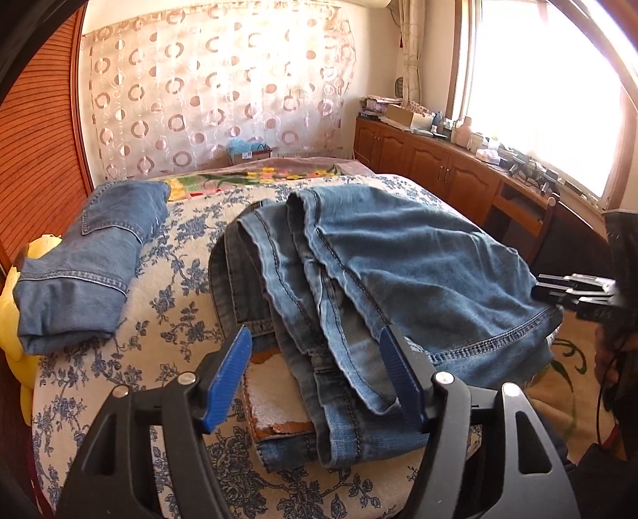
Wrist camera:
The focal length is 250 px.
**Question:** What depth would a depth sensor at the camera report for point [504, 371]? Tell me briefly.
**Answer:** About 12.9 cm from the camera.

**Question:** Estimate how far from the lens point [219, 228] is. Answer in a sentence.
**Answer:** I'd say 31.6 cm.

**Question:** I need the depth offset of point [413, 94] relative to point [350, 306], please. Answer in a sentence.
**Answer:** That's about 148.8 cm.

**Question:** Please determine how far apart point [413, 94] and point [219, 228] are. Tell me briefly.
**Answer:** About 215.1 cm.

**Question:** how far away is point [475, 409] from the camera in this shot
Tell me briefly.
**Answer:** Close to 5.7 cm.

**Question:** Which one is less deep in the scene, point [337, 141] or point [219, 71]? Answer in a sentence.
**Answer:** Point [219, 71] is nearer the lens.

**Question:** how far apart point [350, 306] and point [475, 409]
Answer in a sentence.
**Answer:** I'd say 12.0 cm.

